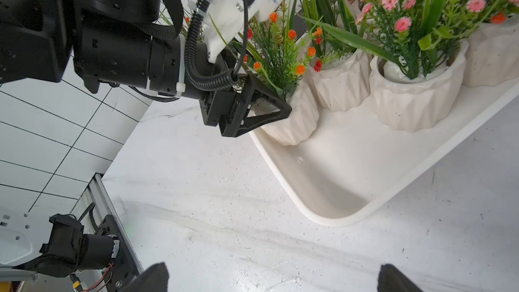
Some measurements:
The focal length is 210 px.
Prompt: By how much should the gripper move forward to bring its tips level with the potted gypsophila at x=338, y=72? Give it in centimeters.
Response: Around 22.6 cm

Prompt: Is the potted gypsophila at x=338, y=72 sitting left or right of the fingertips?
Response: Right

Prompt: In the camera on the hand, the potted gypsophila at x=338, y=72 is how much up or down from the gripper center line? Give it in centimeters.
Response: Up by 5.1 cm

